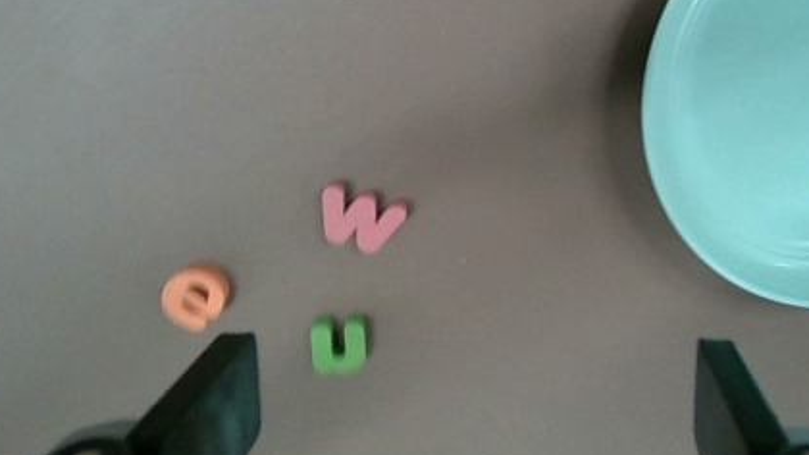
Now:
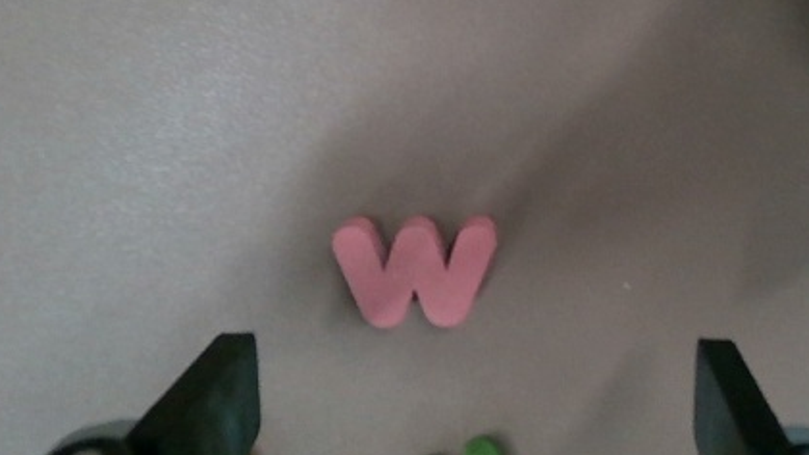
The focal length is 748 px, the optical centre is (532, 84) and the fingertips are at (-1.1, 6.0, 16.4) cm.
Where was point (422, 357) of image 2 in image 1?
[346, 263]
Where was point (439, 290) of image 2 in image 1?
[368, 233]
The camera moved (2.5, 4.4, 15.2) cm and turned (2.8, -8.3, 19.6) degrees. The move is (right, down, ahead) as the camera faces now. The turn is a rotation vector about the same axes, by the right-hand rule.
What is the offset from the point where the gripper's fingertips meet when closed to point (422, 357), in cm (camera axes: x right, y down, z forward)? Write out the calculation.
Match in image 1: (346, 263)
Lens distortion: small
With the camera's turn undone = (346, 263) rotated by (-2.8, 8.3, -19.6) degrees = (530, 332)
Disparity in x = 530 - 422 = 108 px
Pixels from centre = 530 - 532 = -2 px
Depth = (focal length × move right - pixels from centre × move ahead) / disparity = (748 × 2.5 - (-2) × 15.2) / 108 = (1870 - (-30.4)) / 108 = 1900.4 / 108 = 17.6 cm
Right of the camera = (x - centre x) × depth / focal length = (422 - 532) × 17.6 / 748 = -2.6 cm
Down from the camera = (y - centre y) × depth / focal length = (357 - 84) × 17.6 / 748 = 6.4 cm
Offset = (right, down, depth) - fingertips = (-2.6, 6.4, 17.6) - (-1.1, 6.0, 16.4) = (-1.5, 0.4, 1.2) cm
Between the fingers? maybe
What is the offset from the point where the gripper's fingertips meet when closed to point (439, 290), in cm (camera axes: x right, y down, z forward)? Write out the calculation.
Match in image 1: (368, 233)
Lens distortion: small
With the camera's turn undone = (368, 233) rotated by (-2.8, 8.3, -19.6) degrees = (540, 296)
Disparity in x = 540 - 439 = 101 px
Pixels from centre = 540 - 532 = 8 px
Depth = (focal length × move right - pixels from centre × move ahead) / disparity = (748 × 2.5 - 8 × 15.2) / 101 = (1870 - 121.6) / 101 = 1748.4 / 101 = 17.3 cm
Right of the camera = (x - centre x) × depth / focal length = (439 - 532) × 17.3 / 748 = -2.2 cm
Down from the camera = (y - centre y) × depth / focal length = (290 - 84) × 17.3 / 748 = 4.8 cm
Offset = (right, down, depth) - fingertips = (-2.2, 4.8, 17.3) - (-1.1, 6.0, 16.4) = (-1.1, -1.2, 0.9) cm
Between the fingers? maybe
